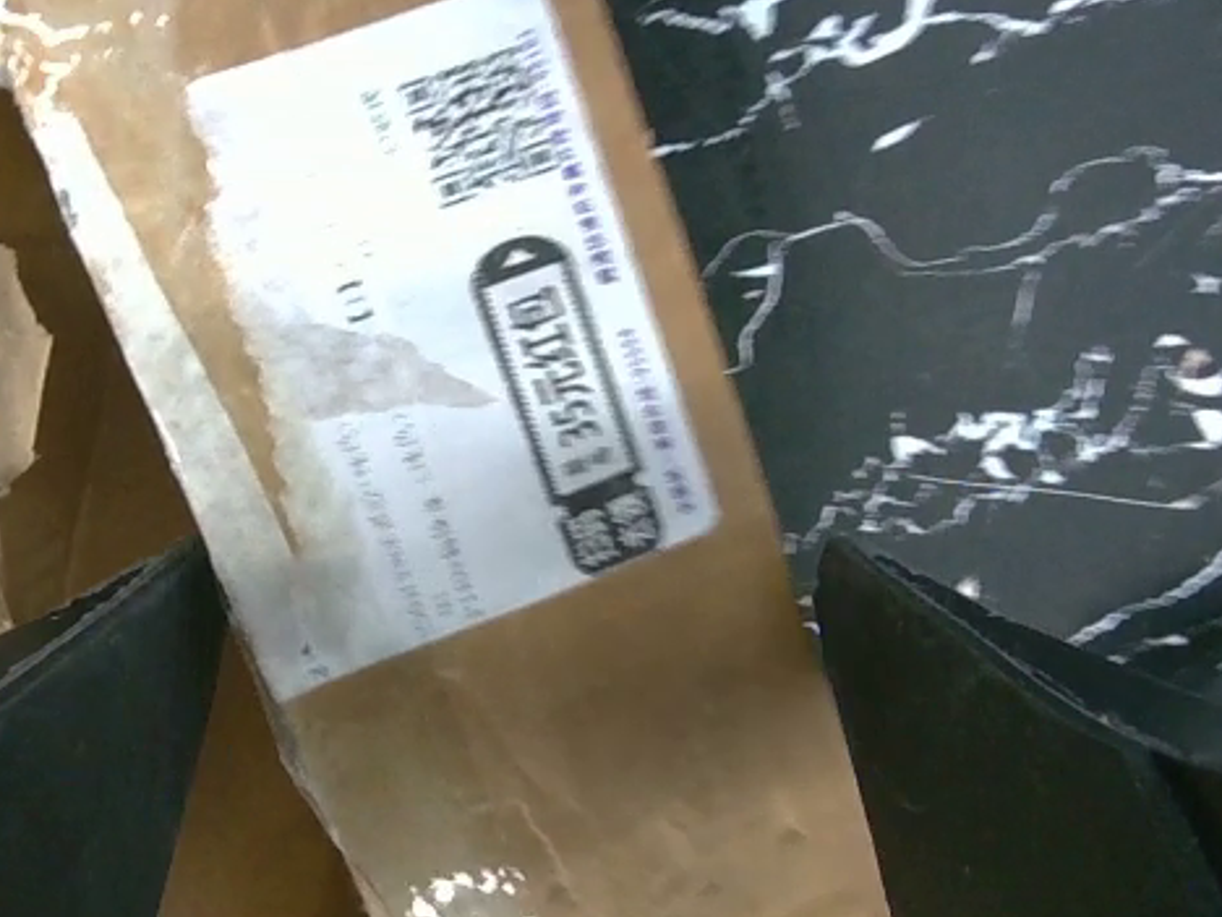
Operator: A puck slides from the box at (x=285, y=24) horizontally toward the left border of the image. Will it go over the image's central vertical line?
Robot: No.
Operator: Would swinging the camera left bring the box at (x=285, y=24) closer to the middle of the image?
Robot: Yes.
